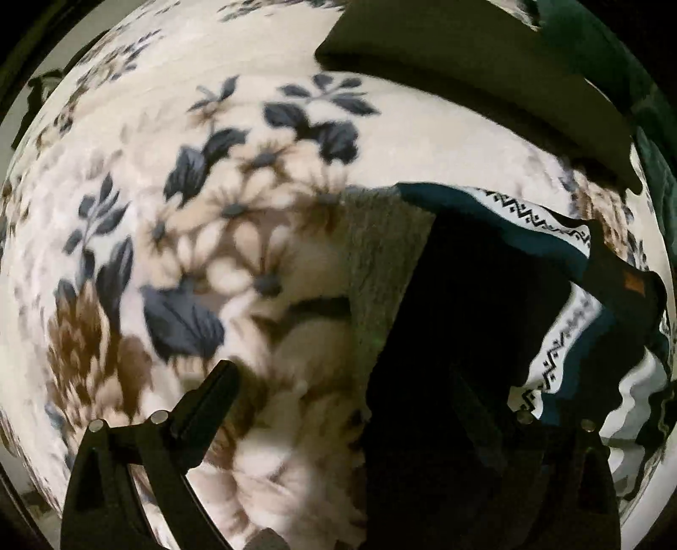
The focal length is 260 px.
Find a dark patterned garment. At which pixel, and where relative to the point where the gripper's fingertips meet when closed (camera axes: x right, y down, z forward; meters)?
[473,296], offset (0.055, -0.031, -0.030)

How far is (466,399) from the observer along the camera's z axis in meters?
0.084

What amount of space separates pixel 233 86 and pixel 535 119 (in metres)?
0.199

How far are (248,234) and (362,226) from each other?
0.049m

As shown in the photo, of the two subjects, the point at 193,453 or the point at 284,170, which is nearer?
the point at 193,453

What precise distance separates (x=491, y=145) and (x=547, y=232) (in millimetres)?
64

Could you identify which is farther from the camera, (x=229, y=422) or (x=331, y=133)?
(x=331, y=133)

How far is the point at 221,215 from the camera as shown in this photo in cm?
10.6

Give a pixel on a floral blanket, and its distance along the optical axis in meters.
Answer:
(169, 211), 0.105 meters

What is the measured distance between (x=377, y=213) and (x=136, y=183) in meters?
0.131

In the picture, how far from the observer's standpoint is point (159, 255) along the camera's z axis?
0.334 feet

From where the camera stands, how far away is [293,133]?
0.113 m

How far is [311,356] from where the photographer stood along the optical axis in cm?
10.0

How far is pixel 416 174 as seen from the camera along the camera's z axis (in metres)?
0.113

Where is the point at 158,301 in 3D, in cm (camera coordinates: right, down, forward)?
(-8.6, 0.6, 9.9)

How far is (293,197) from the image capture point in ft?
0.356

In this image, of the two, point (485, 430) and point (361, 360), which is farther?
point (361, 360)

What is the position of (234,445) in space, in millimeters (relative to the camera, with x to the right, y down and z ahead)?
(-46, 66, 88)

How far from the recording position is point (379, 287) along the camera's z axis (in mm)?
102
